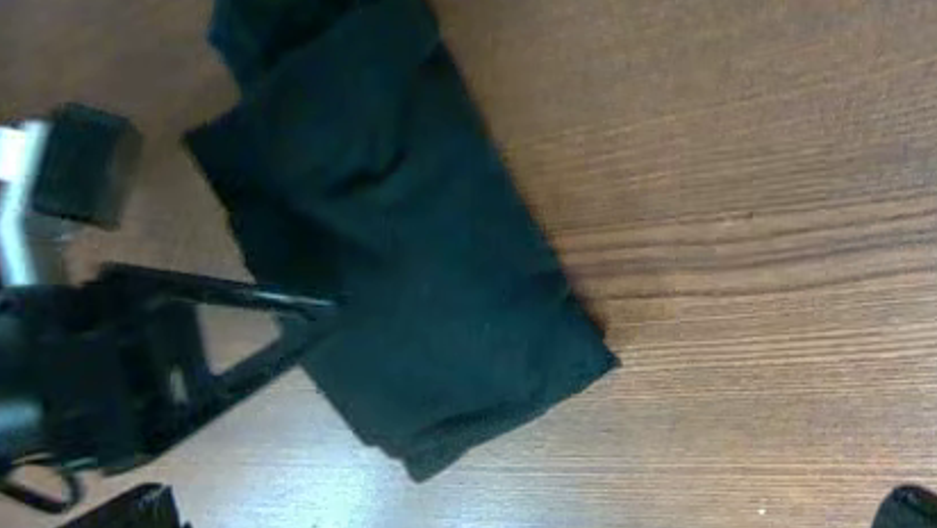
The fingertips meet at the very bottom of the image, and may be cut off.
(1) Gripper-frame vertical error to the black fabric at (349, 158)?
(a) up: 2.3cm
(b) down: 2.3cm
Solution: b
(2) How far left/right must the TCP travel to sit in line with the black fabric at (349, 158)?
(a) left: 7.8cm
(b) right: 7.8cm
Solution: a
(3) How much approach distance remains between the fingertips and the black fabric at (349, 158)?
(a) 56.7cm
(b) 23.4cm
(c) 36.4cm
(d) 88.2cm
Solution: b
